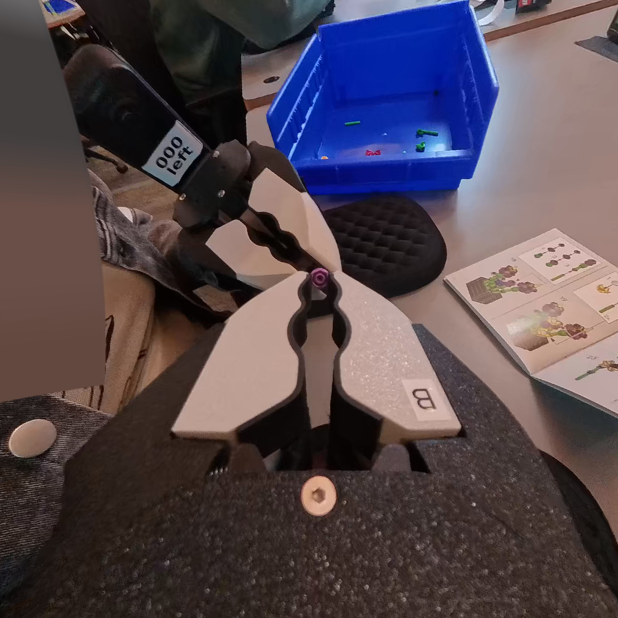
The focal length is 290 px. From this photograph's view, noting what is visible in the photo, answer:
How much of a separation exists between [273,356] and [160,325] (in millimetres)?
243

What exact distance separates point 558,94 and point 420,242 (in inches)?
13.98

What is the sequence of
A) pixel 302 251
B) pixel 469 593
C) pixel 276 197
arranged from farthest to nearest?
pixel 276 197 > pixel 302 251 > pixel 469 593

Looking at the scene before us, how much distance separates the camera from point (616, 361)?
176 mm

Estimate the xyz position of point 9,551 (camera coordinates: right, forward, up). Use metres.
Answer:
(-0.128, 0.138, -0.103)

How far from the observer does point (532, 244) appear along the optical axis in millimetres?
254

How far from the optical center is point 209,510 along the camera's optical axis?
0.167ft

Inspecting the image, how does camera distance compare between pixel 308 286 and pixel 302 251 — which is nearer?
pixel 308 286

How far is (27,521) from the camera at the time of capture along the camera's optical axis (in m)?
0.145

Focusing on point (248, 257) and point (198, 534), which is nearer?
point (198, 534)

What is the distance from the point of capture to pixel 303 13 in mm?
597

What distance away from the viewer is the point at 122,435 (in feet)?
0.217

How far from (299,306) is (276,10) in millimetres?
771

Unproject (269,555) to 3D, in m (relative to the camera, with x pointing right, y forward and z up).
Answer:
(-0.006, 0.046, -0.036)

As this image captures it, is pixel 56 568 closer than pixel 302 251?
Yes

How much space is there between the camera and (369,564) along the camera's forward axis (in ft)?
0.145

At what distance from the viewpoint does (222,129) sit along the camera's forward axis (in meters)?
0.840

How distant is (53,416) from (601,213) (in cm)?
44.7

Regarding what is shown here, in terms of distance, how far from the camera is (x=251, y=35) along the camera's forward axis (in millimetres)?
625

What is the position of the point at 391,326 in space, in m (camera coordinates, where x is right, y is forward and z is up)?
(0.027, 0.094, -0.005)

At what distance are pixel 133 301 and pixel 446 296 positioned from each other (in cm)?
26.2

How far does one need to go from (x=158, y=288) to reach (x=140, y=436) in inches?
11.03

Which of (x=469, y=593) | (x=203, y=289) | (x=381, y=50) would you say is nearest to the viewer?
(x=469, y=593)
